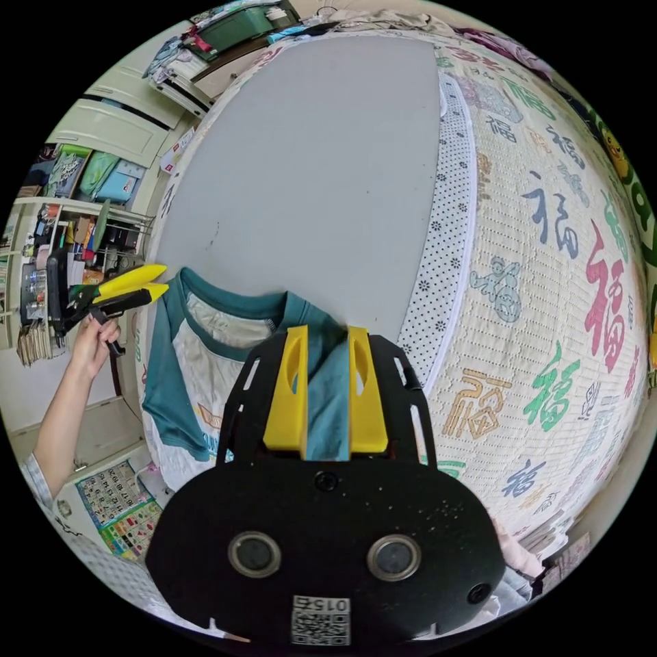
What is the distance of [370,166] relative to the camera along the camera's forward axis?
0.164 metres

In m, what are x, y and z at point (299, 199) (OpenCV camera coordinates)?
(-0.036, -0.152, 0.188)

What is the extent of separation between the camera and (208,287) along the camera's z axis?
228 mm

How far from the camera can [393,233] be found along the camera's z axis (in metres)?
0.169

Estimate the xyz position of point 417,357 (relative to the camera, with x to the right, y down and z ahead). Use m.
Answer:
(0.084, 0.024, 0.177)

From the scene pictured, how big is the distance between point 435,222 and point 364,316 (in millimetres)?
122

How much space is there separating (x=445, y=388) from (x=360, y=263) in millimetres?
155

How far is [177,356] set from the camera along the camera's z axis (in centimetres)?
26.7

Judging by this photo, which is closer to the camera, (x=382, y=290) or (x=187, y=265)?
(x=382, y=290)

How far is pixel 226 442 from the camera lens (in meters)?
0.059

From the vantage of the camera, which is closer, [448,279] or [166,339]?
[448,279]

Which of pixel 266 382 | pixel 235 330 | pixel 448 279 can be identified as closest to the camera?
pixel 266 382

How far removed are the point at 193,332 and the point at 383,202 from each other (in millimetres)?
302

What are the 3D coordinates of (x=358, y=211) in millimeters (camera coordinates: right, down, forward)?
(28, -124, 174)

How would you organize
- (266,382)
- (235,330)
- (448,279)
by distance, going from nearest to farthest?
(266,382), (448,279), (235,330)

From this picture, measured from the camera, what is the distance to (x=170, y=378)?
0.273m

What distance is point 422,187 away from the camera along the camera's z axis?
154 mm

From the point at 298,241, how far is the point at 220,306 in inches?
5.14

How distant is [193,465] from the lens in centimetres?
30.2

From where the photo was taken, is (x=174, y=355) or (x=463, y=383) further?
(x=174, y=355)

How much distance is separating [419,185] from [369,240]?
87 millimetres

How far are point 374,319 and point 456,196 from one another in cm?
16.4

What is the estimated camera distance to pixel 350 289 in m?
0.185
